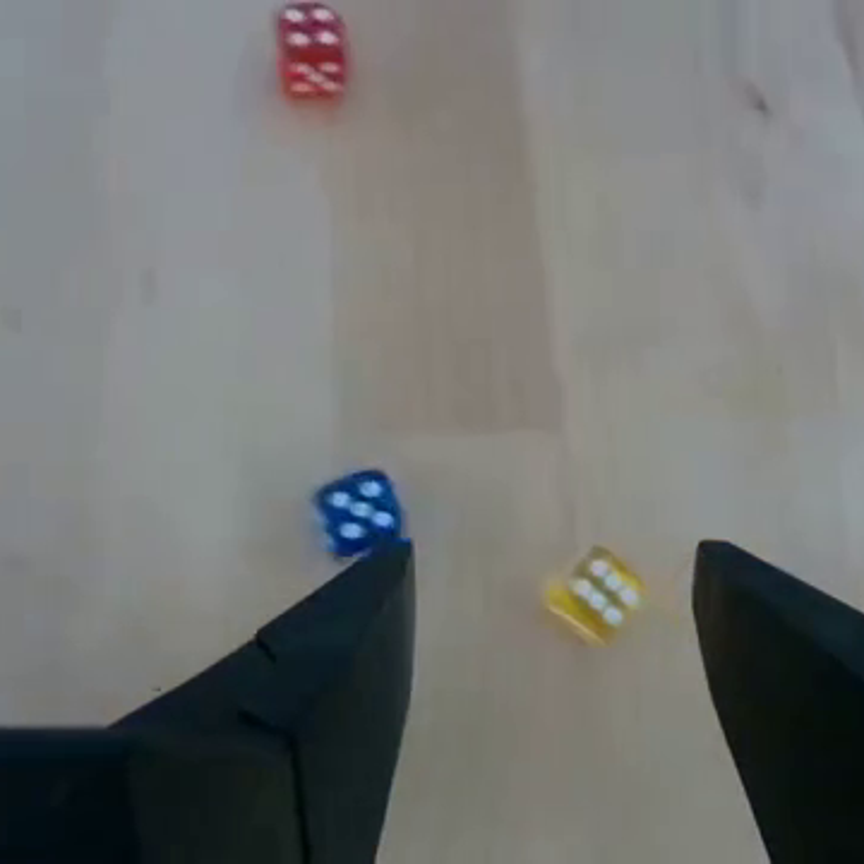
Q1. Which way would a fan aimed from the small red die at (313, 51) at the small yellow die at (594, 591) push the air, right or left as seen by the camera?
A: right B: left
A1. A

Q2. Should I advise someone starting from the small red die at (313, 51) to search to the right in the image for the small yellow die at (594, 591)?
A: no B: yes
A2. B

